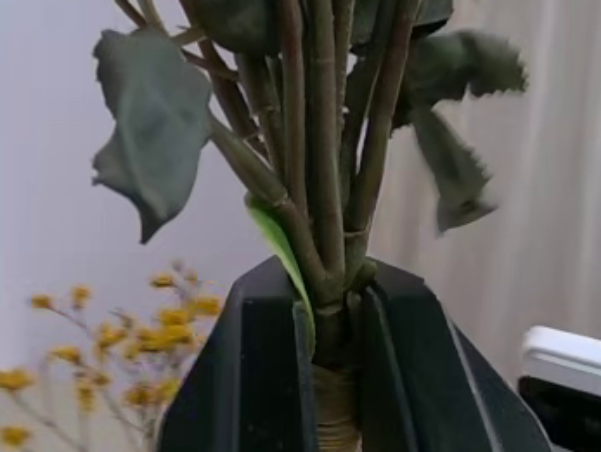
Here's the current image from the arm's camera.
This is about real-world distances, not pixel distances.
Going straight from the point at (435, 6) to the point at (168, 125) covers five centimetres.
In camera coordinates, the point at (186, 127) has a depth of eight centimetres.
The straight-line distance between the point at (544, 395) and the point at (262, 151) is twenty-four centimetres.
